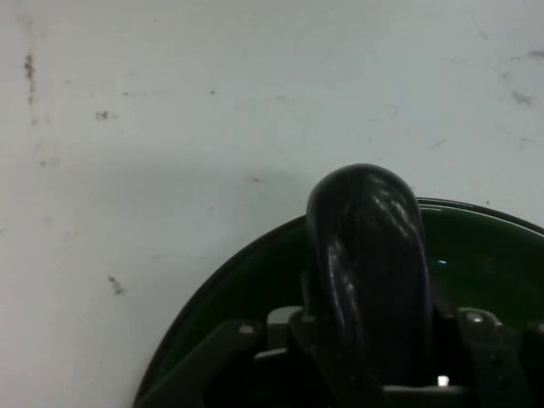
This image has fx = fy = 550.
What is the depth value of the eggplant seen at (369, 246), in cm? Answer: Looks like 15.5 centimeters.
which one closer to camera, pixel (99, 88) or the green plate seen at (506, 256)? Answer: the green plate seen at (506, 256)
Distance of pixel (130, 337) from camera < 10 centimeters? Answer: no
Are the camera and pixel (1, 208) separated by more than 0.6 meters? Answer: no
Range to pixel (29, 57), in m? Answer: Somewhere near 0.322 meters.
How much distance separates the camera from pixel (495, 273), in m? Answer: The camera is 0.234 meters from pixel (495, 273).
